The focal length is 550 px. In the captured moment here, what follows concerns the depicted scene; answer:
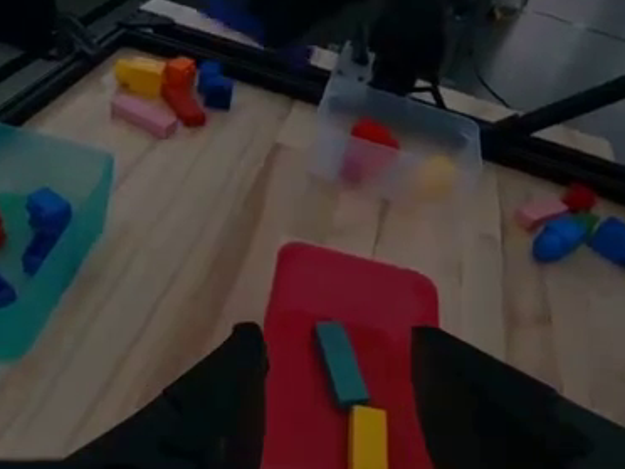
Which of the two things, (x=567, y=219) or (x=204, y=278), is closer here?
(x=204, y=278)

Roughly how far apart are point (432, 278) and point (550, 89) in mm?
2899

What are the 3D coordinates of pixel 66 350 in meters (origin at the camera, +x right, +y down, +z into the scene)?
(-0.178, 0.083, 0.382)

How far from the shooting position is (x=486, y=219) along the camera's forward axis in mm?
633

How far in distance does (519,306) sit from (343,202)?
20.7 cm

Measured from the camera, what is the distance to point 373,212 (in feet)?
1.94

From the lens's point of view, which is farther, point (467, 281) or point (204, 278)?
point (467, 281)

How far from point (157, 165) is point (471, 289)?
34.2 cm

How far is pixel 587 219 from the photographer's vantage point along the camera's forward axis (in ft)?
2.15

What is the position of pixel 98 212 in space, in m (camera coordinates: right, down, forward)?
(-0.179, -0.018, 0.450)

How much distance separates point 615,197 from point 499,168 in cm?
15.9

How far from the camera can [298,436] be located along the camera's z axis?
375mm

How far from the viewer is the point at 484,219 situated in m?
0.63

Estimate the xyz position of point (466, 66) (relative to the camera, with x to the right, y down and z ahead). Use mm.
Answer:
(834, -913, 3027)

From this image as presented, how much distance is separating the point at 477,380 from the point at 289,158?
56.4cm

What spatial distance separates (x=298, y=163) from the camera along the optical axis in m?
0.62

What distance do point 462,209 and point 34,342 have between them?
0.47 m

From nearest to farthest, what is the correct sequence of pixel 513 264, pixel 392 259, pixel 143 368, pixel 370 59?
pixel 143 368
pixel 392 259
pixel 513 264
pixel 370 59

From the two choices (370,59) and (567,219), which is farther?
(370,59)

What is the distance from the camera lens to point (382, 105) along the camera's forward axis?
69.0cm

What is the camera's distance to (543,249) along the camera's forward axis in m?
0.59

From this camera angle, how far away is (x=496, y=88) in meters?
2.92

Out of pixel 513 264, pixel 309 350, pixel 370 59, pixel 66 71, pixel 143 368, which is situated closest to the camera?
pixel 143 368
